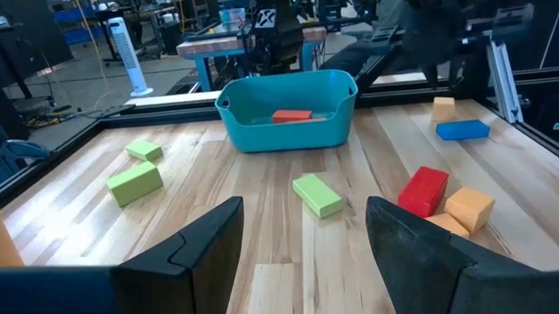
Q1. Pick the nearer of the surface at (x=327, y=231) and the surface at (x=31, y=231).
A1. surface at (x=327, y=231)

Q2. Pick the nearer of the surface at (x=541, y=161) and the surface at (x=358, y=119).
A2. surface at (x=541, y=161)

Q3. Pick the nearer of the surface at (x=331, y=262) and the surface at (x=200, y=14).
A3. surface at (x=331, y=262)

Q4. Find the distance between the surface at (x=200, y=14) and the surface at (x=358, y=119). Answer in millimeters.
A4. 5546

